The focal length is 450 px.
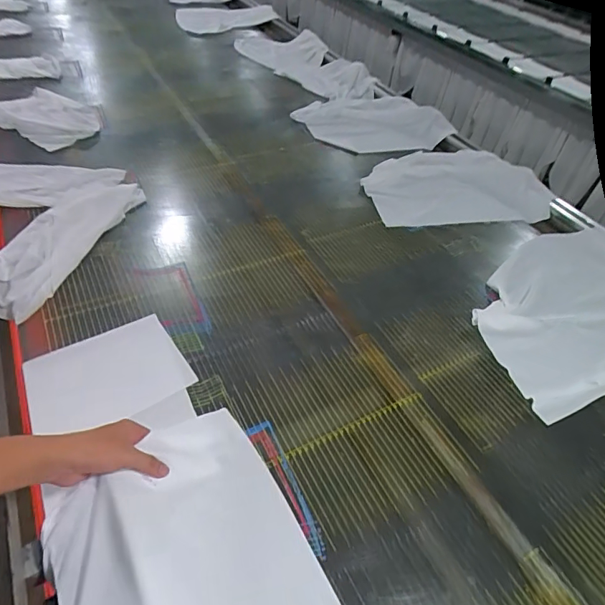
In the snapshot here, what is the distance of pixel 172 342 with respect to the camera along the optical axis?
2.524 feet

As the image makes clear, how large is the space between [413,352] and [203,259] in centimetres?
45.8

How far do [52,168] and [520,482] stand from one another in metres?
1.245

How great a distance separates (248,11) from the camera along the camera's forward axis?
8.187 ft

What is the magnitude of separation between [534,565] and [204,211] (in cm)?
94.7

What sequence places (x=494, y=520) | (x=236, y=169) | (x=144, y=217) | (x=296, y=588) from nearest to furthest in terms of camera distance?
1. (x=296, y=588)
2. (x=494, y=520)
3. (x=144, y=217)
4. (x=236, y=169)

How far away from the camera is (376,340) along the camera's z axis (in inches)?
31.75

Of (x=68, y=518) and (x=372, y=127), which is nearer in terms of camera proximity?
(x=68, y=518)

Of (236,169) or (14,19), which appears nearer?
(236,169)

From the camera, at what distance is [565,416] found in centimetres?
73.0

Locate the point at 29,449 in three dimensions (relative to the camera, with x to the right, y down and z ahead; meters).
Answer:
(-0.279, 0.151, 0.463)

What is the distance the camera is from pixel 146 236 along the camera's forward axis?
3.251 ft

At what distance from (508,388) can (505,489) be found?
6.99 inches

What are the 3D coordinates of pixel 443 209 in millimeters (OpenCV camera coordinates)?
(350, -231, 1123)

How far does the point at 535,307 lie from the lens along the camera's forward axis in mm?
890

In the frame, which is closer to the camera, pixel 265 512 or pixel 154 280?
pixel 265 512

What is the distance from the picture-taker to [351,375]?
0.753 m

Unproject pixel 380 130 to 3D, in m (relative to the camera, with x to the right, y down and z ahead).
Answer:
(0.253, -0.558, 1.468)

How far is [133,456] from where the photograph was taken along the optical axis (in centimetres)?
52.3

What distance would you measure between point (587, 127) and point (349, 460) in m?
1.861

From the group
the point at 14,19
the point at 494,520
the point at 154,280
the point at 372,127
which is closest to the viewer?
the point at 494,520

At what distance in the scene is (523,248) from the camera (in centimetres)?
102.9

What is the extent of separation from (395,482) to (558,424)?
0.972 ft
